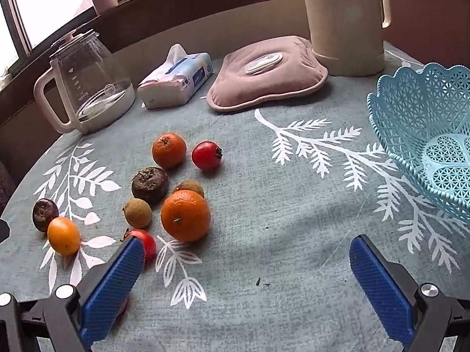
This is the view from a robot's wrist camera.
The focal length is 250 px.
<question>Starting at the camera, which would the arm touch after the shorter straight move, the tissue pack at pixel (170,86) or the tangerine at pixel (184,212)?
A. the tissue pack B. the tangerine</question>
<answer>B. the tangerine</answer>
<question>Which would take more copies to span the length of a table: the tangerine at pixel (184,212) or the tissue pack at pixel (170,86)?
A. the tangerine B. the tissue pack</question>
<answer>A. the tangerine</answer>
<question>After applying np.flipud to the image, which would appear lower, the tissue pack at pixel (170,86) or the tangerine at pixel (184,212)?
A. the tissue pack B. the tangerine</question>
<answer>A. the tissue pack</answer>
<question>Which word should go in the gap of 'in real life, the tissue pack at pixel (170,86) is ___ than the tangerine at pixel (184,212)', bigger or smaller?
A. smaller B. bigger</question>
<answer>B. bigger</answer>
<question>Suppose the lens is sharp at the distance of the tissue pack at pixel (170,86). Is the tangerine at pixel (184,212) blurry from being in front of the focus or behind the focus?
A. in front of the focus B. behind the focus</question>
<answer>A. in front of the focus</answer>
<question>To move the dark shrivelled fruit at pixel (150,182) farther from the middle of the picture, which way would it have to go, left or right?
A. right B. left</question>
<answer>B. left</answer>
